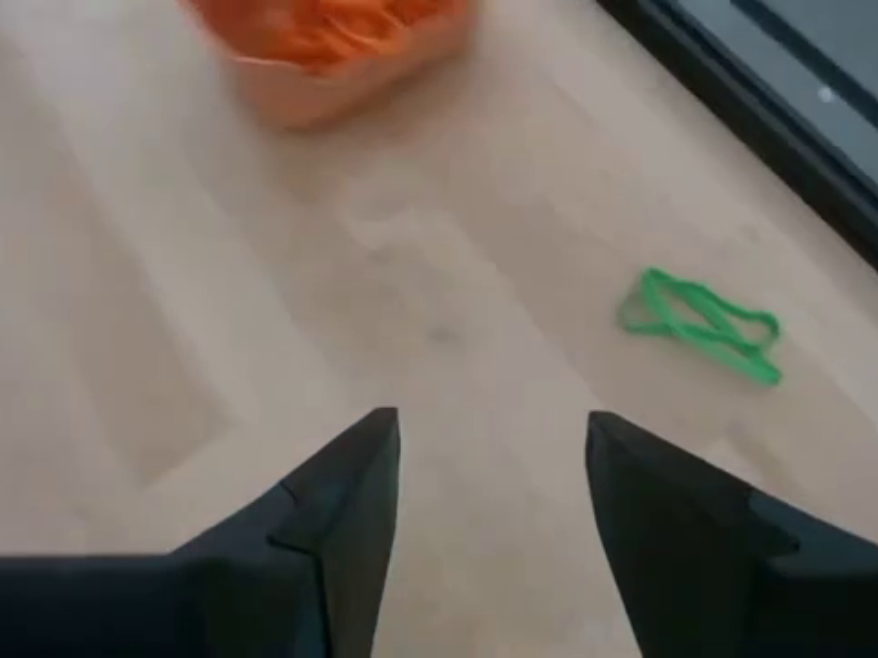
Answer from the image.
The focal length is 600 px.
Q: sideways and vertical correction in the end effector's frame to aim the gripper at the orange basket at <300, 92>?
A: left: 7.8 centimeters; up: 6.4 centimeters
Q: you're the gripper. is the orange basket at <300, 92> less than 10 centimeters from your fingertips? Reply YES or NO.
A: NO
